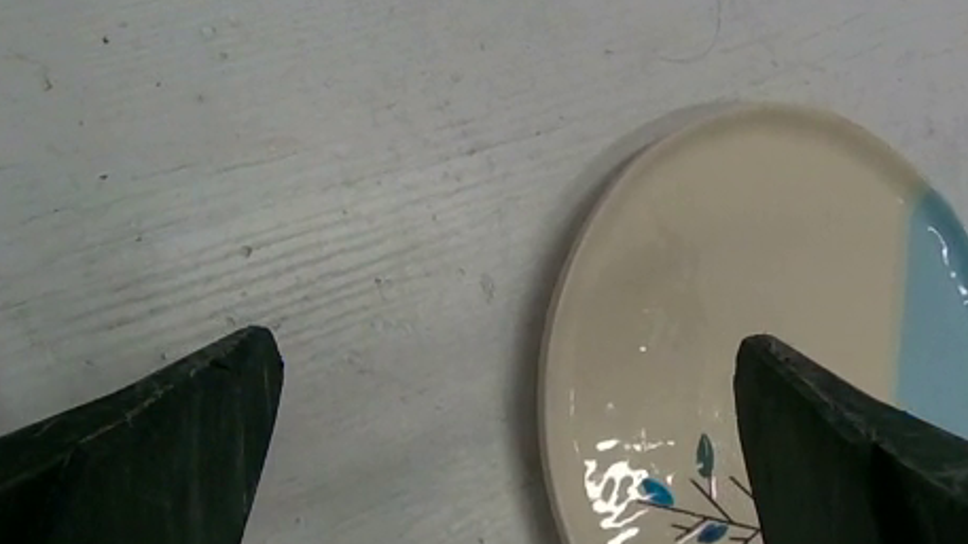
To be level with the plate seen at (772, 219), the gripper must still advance 0.121 metres.
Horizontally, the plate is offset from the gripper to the right.
